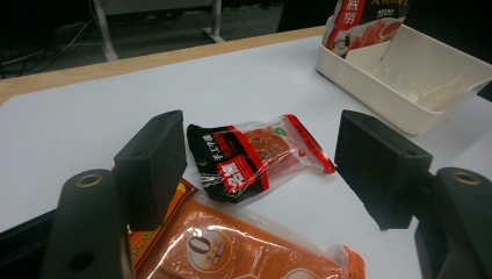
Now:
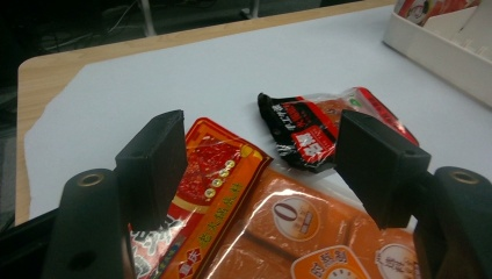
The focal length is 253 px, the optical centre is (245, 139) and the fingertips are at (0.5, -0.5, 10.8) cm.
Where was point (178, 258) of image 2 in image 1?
out of view
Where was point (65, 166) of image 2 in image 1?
out of view
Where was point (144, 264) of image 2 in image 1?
out of view
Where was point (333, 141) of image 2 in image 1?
[255, 170]
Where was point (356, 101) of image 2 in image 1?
[282, 130]
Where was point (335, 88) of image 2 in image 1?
[267, 116]
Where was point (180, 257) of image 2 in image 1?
out of view
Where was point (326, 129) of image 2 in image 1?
[250, 159]
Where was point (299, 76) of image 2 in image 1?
[235, 104]
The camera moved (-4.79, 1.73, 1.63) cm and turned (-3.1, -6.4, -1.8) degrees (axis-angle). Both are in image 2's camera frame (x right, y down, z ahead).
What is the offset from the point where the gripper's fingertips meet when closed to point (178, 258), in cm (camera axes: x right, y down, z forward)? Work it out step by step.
Same point in image 1: out of view, so can't triangulate
Depth ≈ 17.6 cm
Right of the camera = (x − centre x) × depth / focal length = (178 − 245) × 17.6 / 253 = -4.7 cm
Down from the camera = (y − centre y) × depth / focal length = (258 − 139) × 17.6 / 253 = 8.3 cm
From the fingertips = (right, down, depth) − fingertips = (-4.7, 8.3, 17.6) − (0.5, -0.5, 10.8) = (-5.2, 8.8, 6.8) cm
Would the fingertips close on that exact spot? no
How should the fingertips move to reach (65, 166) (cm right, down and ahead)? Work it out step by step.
Same point in image 1: out of view, so can't triangulate
Depth ≈ 22.9 cm
Right of the camera ≈ -16.5 cm
Down from the camera ≈ 2.5 cm
From the fingertips = (right, down, depth) − fingertips = (-16.5, 2.5, 22.9) − (0.5, -0.5, 10.8) = (-17.0, 3.0, 12.1) cm
Would the fingertips close on that exact spot? no
